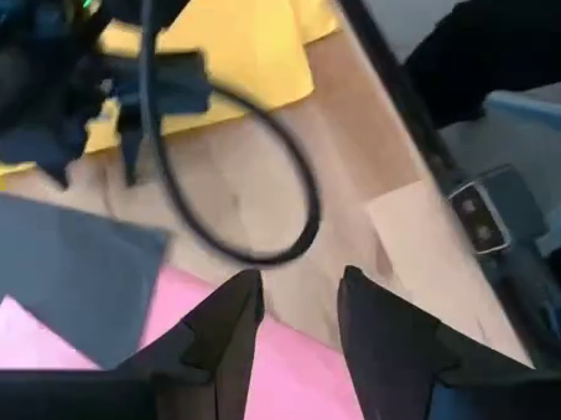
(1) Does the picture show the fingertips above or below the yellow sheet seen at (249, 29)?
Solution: In the picture, the fingertips are below the yellow sheet seen at (249, 29).
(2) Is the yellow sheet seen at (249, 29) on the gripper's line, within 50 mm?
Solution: no
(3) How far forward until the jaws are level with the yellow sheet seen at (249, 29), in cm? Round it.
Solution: About 27 cm, forward only.
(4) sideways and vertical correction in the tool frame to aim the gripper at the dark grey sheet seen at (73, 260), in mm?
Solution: It's 154 mm left and 81 mm down in the gripper's frame.
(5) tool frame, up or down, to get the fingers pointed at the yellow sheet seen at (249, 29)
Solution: To aim directly at the yellow sheet seen at (249, 29), the end effector must shift, in its own frame, up.
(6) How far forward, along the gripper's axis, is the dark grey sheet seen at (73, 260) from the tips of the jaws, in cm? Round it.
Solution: Still 18 cm.
